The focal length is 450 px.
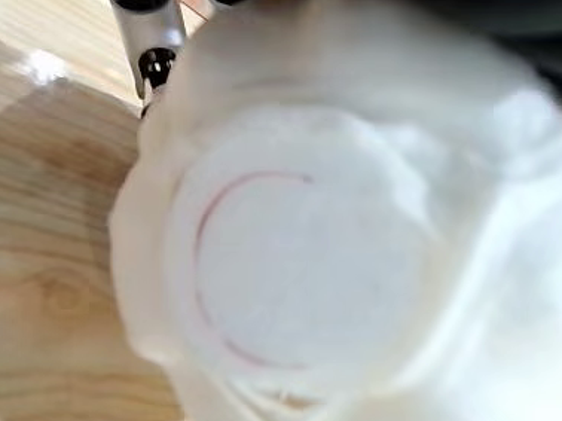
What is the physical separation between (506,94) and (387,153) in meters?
0.019

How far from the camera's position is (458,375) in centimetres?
6.7

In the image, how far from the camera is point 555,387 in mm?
69

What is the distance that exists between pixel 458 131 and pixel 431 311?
0.084 feet

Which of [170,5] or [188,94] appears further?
[170,5]

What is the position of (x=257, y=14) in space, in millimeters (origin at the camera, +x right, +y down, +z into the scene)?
(-4, -32, 74)

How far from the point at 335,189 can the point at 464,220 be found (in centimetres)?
1.8

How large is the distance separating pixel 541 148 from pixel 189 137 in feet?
0.172

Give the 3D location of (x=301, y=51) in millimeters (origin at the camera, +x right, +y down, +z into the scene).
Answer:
(3, -24, 67)

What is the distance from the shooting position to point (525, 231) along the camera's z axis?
0.063 metres

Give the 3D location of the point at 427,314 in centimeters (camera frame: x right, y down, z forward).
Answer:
(2.1, 1.5, 6.5)

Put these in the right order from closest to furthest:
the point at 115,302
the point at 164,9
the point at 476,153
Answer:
the point at 476,153 → the point at 164,9 → the point at 115,302

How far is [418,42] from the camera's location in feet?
0.206

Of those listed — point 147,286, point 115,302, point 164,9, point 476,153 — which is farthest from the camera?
point 115,302

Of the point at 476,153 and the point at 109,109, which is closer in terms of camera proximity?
the point at 476,153

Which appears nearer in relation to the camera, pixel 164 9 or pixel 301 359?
pixel 301 359

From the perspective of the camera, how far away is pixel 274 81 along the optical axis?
0.068 metres

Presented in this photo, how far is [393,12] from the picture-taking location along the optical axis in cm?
6.4

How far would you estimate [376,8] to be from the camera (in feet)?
0.211

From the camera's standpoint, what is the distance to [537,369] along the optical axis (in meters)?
0.068

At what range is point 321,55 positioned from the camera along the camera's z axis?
65mm

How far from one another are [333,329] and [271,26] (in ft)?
0.160

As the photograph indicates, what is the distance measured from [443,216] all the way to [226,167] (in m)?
0.032
